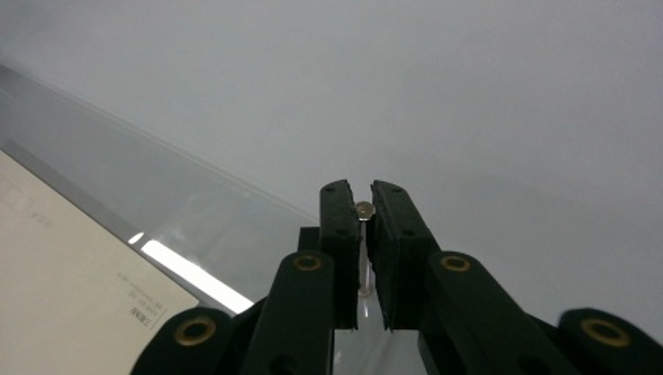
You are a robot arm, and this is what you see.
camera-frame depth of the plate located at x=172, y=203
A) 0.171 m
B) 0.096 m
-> A
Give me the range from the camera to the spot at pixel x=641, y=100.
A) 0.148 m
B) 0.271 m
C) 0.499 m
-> A
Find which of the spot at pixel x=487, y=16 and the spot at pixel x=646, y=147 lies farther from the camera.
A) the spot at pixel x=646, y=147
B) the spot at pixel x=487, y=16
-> B
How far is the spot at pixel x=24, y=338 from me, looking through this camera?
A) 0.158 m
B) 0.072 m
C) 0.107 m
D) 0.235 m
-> A
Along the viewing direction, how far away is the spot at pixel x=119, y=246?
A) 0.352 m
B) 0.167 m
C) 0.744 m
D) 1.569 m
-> B
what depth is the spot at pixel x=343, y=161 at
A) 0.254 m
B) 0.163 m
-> B
